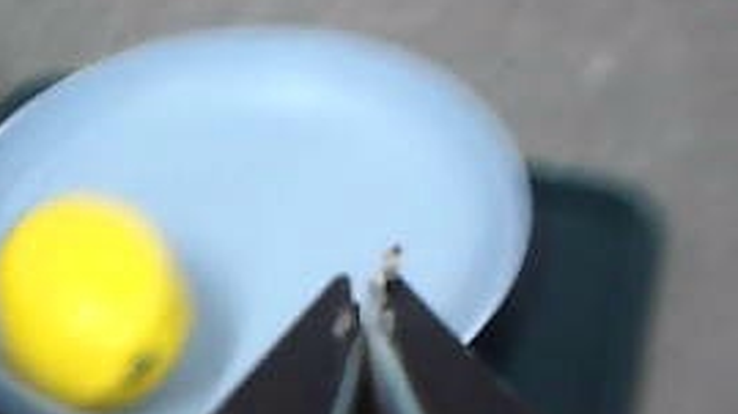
**Question:** To pick up the lemon, how wide is it across (m)? Tell me briefly.
**Answer:** The lemon: about 0.065 meters.

**Question:** Who's farther from the camera here, the black tray or the lemon? Tell me briefly.
**Answer:** That would be the black tray.

**Question:** Estimate depth: the plate. Use m. Tell me briefly.
**Answer:** That's 0.468 meters.

